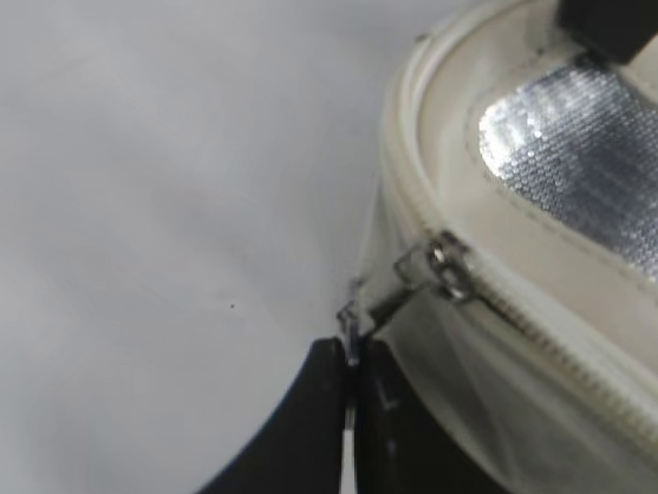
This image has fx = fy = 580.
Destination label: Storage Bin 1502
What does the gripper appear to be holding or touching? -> A zipper pull
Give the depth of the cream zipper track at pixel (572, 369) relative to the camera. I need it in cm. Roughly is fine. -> Roughly 8 cm.
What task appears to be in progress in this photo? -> The gripper appears to be pulling a zipper on a cream-coloured bag or case.
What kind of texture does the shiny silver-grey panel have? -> A fine woven or grid-like texture
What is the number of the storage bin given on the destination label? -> The destination label gives storage bin number 1502.
